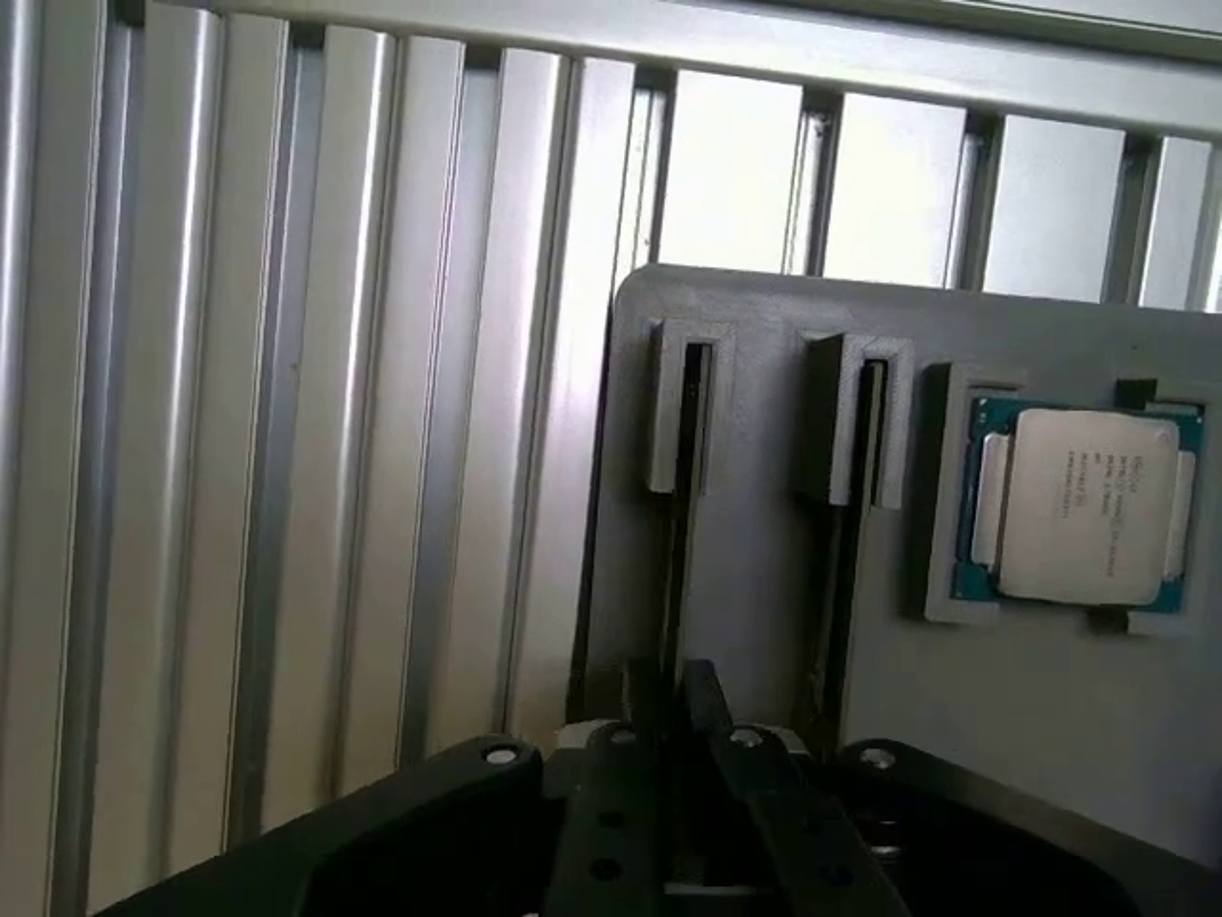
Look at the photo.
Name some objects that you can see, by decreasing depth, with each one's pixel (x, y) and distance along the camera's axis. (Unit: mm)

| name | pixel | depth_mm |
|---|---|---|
| gray plastic tray | [1121, 728] | 181 |
| silver computer processor | [1091, 495] | 163 |

